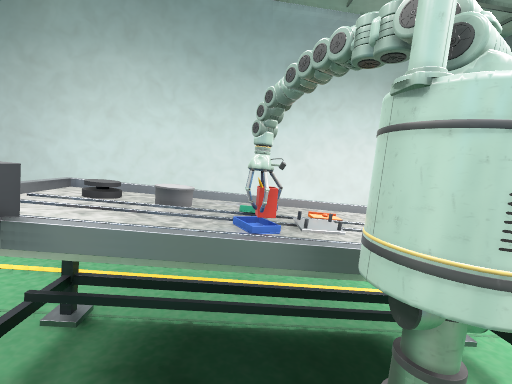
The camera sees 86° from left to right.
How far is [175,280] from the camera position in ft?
5.599

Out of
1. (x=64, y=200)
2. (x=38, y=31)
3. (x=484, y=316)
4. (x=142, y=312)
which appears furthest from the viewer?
(x=38, y=31)

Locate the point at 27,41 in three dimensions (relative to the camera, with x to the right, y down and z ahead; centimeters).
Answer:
(-416.3, -274.2, 502.5)

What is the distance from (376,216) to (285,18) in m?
5.950

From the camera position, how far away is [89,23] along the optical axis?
507.7 cm

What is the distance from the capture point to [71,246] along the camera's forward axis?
66.4 cm

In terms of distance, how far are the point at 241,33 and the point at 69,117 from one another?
364.3cm

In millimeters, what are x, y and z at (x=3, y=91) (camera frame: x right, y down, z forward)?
(-4651, -1851, 5080)

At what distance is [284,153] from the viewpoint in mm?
5625

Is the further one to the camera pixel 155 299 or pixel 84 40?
pixel 84 40

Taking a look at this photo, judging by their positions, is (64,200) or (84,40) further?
(84,40)

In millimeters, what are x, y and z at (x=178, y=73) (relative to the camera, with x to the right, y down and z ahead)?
(-1488, -2275, 5295)

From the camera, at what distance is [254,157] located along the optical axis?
3.268ft

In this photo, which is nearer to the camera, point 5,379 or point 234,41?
point 5,379

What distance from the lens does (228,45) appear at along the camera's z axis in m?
5.315

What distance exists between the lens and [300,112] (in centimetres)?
556.3

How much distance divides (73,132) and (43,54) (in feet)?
4.823

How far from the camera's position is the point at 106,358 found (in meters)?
1.384

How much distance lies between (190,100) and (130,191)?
13.627 ft

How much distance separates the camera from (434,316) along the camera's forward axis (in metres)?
0.467

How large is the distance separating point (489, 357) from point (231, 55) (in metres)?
5.508

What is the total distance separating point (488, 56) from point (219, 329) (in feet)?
5.828

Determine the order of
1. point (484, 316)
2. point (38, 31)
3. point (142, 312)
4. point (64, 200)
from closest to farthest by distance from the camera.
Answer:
point (484, 316)
point (64, 200)
point (142, 312)
point (38, 31)
